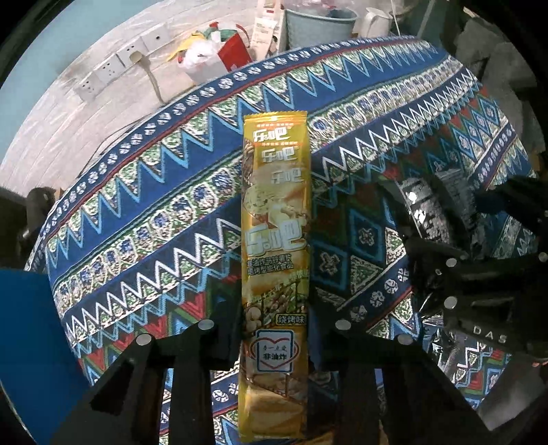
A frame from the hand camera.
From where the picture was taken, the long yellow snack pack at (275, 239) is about 3.9 in away.
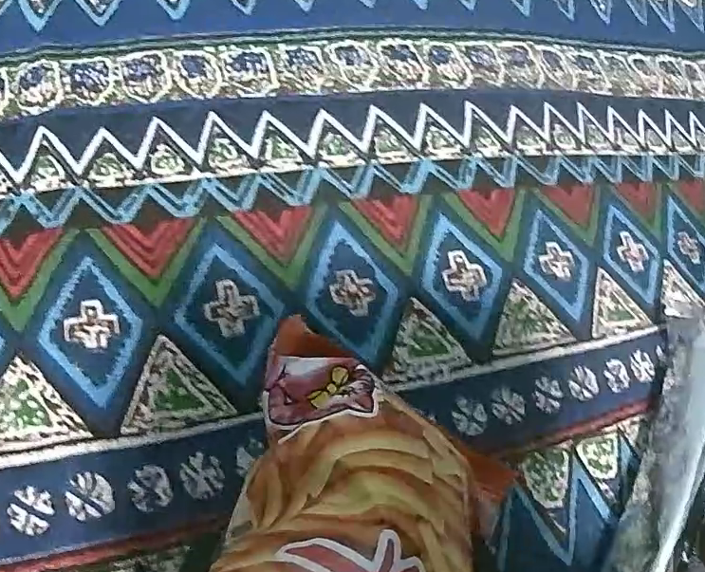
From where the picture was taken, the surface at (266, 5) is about 7.8 in away.
